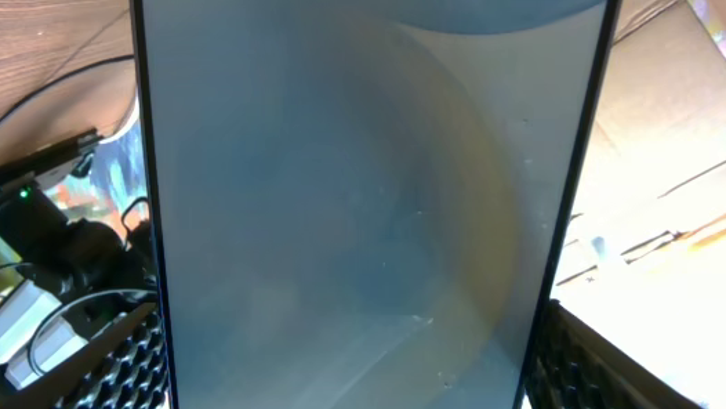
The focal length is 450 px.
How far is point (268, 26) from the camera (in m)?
0.07
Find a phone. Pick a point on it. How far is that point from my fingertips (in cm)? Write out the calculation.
Where the fingertips would meet: at (330, 328), depth ≈ 9.5 cm
Phone: at (371, 53), depth ≈ 7.0 cm
Ahead = object depth - fingertip depth = 7.0 - 9.5 = -2.5 cm
Right of the fingertips ≈ 0.7 cm
Down from the fingertips ≈ -5.2 cm
Total distance = sqrt(ahead^2 + right^2 + down^2) = sqrt((-2.5)^2 + 0.7^2 + (-5.2)^2) = 5.8 cm
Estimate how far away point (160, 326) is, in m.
0.09
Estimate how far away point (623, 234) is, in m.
0.93
